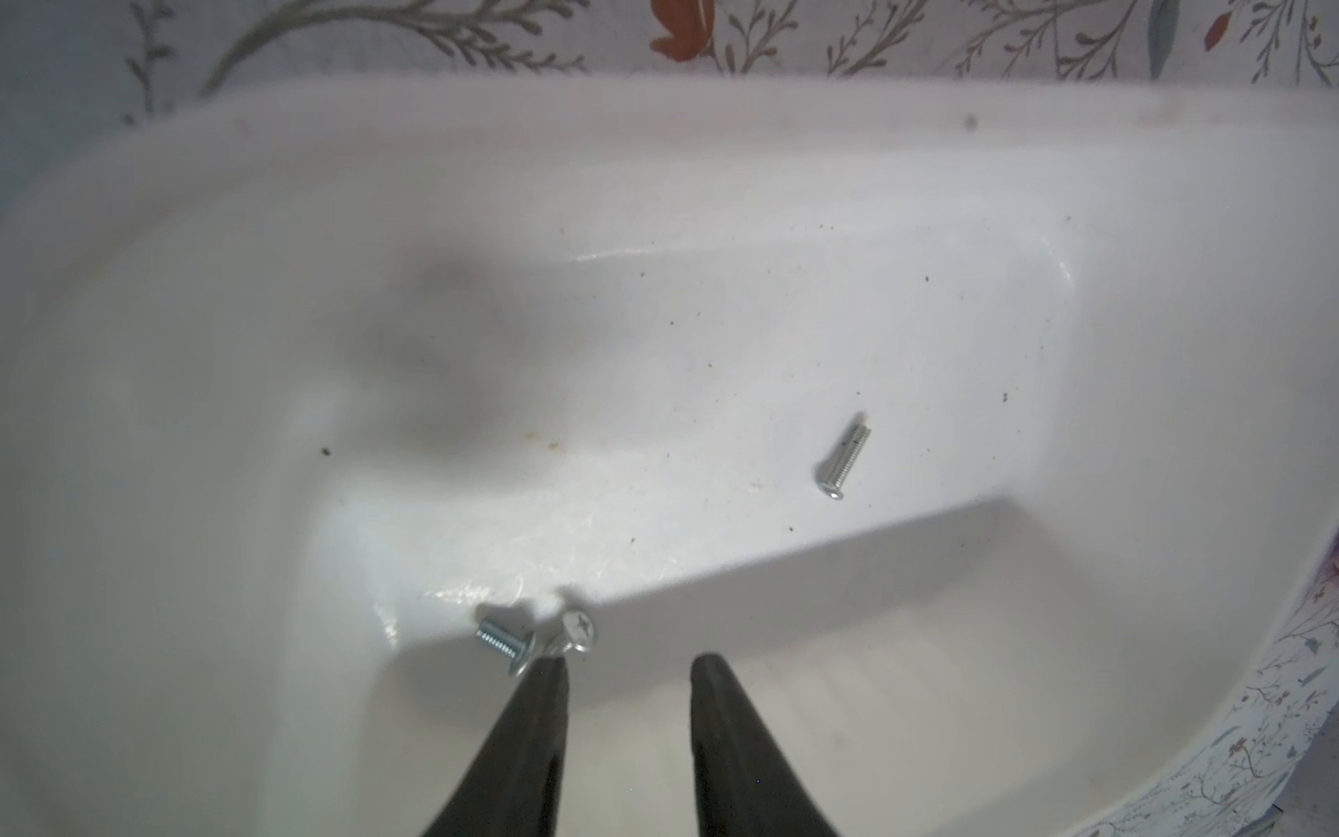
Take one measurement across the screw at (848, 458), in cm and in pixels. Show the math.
True span ≈ 2.1 cm
Edge pixels: (827, 494), (867, 427)
Span in pixels = sqrt((867 - 827)^2 + (494 - 427)^2) = 78 px
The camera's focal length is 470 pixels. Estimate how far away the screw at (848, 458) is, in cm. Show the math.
Depth = focal length * true span / span in pixels = 470 * 2.1 / 78 = 12.7 cm
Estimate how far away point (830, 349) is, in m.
0.121
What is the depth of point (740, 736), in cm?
6.7
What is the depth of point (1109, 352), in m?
0.143
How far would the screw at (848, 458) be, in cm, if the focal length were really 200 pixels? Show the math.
Depth = focal length * true span / span in pixels = 200 * 2.1 / 78 = 5.4 cm
